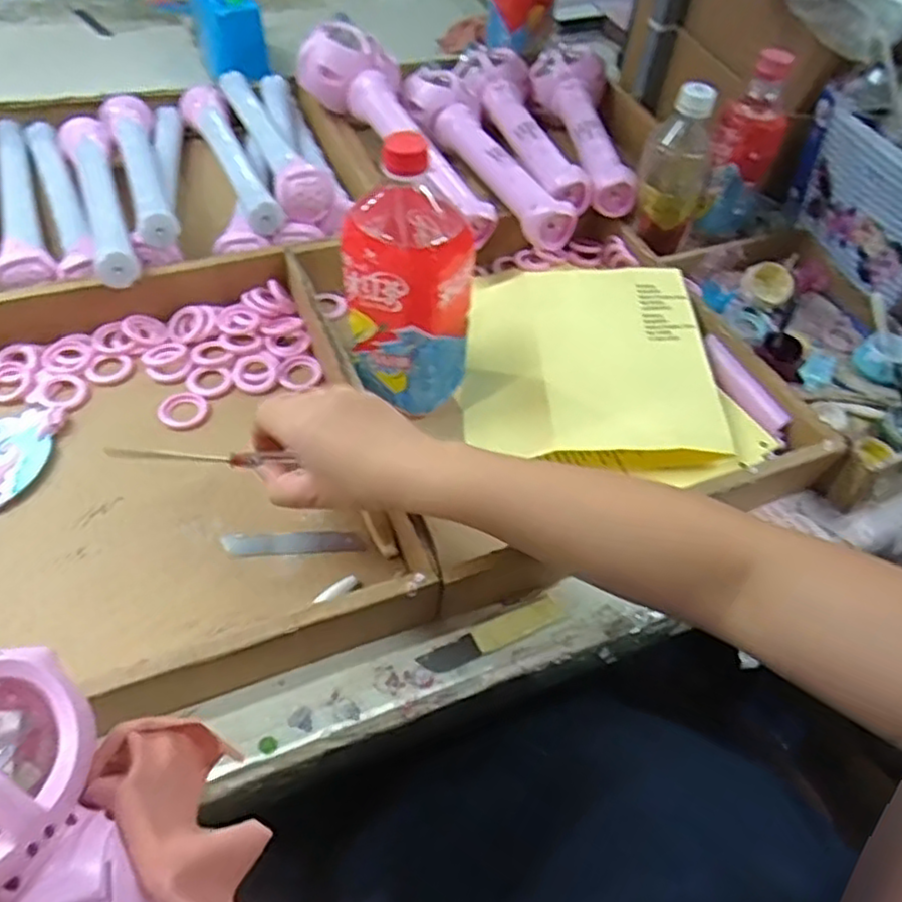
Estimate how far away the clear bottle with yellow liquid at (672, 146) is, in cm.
68.7
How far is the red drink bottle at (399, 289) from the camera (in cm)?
52.7
